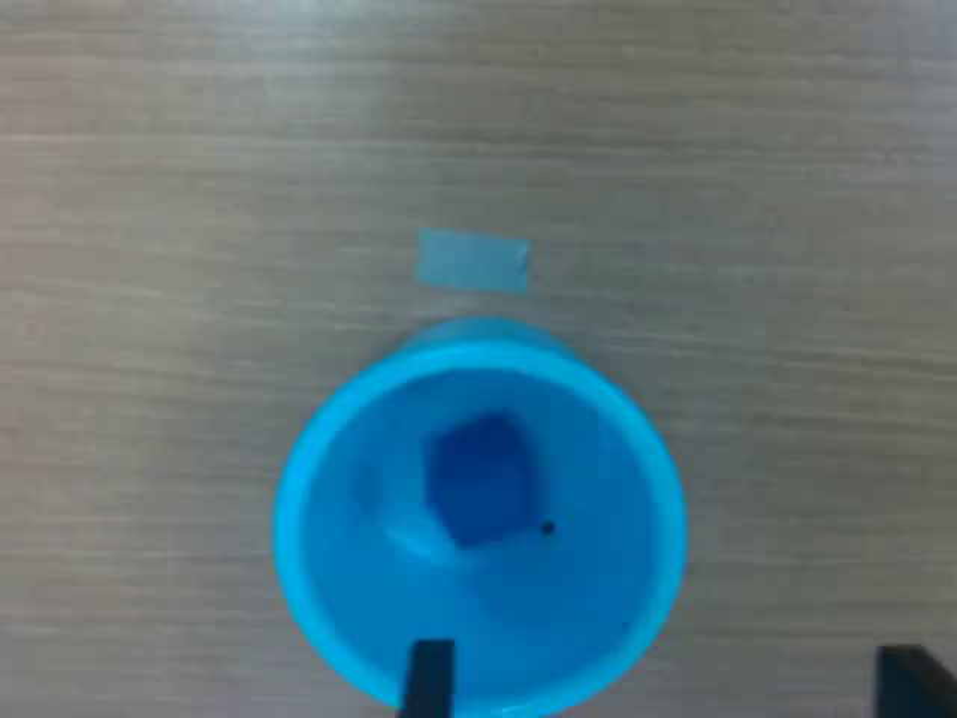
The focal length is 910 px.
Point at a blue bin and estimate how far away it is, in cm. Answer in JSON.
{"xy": [322, 584], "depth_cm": 23.3}
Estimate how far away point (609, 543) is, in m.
0.259
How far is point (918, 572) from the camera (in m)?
0.301
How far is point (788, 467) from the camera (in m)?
0.292
